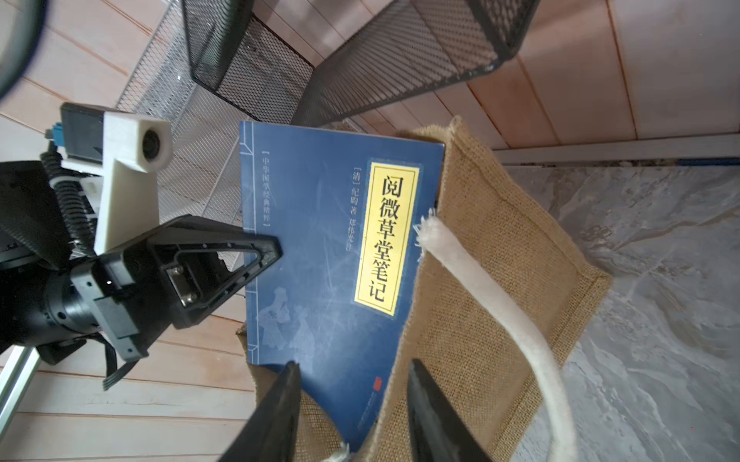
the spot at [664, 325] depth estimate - 8.2 inches
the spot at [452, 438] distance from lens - 2.4 inches
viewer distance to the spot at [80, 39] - 14.6 inches
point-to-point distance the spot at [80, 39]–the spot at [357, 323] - 21.4 inches
